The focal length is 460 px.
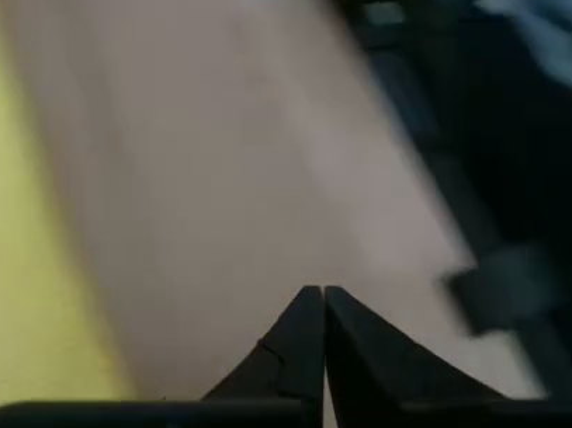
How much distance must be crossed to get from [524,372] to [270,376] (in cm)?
14.5

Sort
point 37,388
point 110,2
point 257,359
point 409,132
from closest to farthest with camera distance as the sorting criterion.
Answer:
point 257,359, point 37,388, point 110,2, point 409,132

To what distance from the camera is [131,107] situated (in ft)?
0.53

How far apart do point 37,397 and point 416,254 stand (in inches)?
5.27

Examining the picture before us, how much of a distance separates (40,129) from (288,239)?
90 millimetres

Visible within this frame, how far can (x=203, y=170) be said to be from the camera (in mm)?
161

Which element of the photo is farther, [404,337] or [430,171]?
[430,171]

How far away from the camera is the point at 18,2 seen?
16.5cm

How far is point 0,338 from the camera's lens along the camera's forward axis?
0.12m

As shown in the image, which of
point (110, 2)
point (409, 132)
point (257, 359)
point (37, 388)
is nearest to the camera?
point (257, 359)

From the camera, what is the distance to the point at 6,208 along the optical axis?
134mm

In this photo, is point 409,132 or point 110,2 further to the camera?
point 409,132

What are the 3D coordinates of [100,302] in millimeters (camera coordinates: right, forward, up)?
(-54, 132, -26)

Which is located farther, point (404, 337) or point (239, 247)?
point (239, 247)

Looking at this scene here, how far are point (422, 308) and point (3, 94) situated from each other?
0.16 meters

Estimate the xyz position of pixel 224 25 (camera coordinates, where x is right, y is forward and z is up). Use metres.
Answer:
(-0.026, 0.193, 0.079)

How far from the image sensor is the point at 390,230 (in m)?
0.18

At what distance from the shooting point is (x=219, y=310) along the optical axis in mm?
142

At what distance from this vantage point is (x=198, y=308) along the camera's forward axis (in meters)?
0.14

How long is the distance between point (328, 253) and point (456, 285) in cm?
5.3

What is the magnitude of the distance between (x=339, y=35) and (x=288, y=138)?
6.7 cm

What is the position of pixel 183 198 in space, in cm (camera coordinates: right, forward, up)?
(-3.5, 15.4, 0.5)

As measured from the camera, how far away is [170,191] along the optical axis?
15.3 cm
